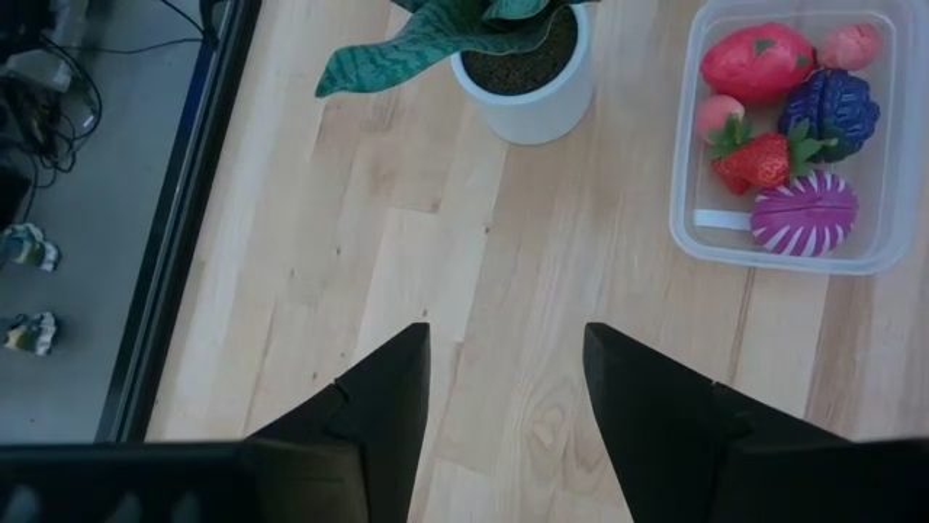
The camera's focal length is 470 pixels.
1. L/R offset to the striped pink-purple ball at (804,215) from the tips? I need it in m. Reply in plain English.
The horizontal offset in the image from the tool tip to the striped pink-purple ball at (804,215) is 0.190m to the right.
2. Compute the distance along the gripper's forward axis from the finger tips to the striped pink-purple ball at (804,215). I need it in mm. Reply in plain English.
Projected onto the approach axis, the distance from the fingertips to the striped pink-purple ball at (804,215) comes to 175mm.
